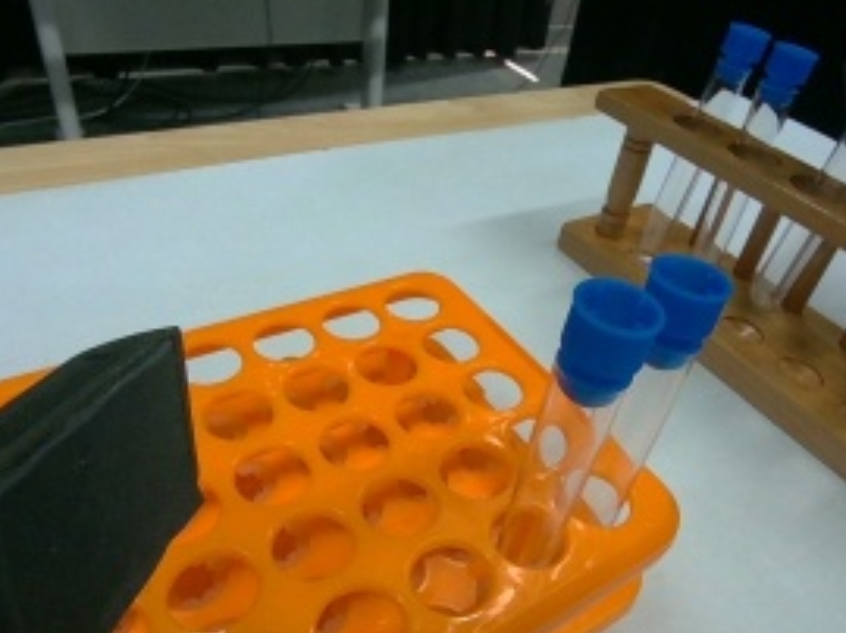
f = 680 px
Which side should I shove the smooth matt blue plastic cap seen at (615,318) from, right or left, so it slides out of the frame across the closer side edge?
Left.
Suppose a depth sensor read the smooth matt blue plastic cap seen at (615,318) as exactly as far away as the blue-capped test tube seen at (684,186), and the reading for the blue-capped test tube was accurate. Was the reading for the smooth matt blue plastic cap seen at (615,318) too low or too high?
Too high.
Were both items moved onto the same ray from the camera without changing their distances, which would be the occluded one, the blue-capped test tube or the smooth matt blue plastic cap seen at (615,318)?
The blue-capped test tube.
